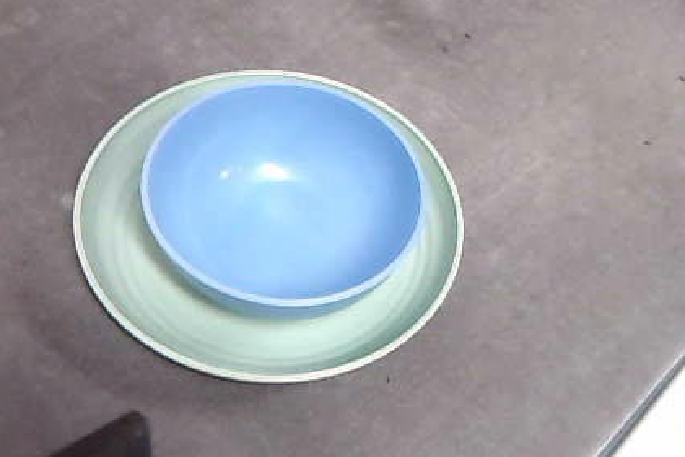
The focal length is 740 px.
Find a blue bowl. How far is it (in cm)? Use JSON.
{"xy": [285, 189], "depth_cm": 42.5}
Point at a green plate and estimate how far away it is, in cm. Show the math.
Position in the image: (262, 348)
Endpoints: (74, 227), (462, 227)
Size in the image = 462 - 74 = 388 px
Real size ≈ 20.2 cm
Distance = focal length · real size / size in the image = 740 · 20.2 / 388 = 38.5 cm
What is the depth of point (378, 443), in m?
0.363
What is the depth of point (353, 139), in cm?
42.3
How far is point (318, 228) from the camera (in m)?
0.417
